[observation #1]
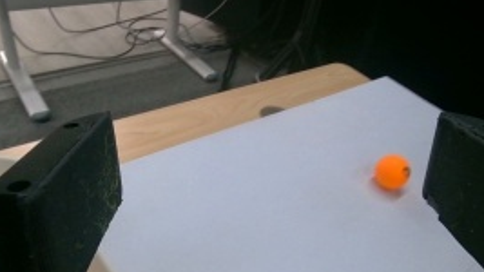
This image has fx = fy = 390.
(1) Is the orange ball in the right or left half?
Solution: Right.
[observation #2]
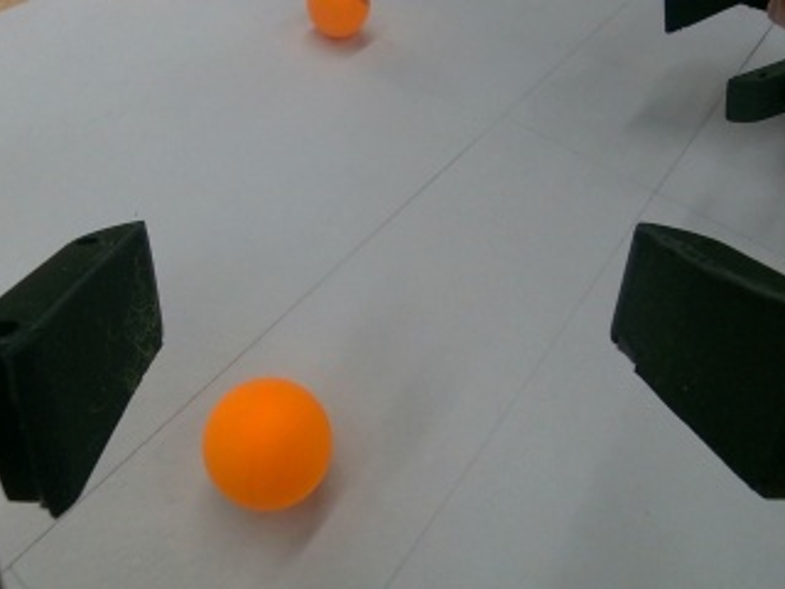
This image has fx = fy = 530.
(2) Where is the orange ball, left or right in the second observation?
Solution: Left.
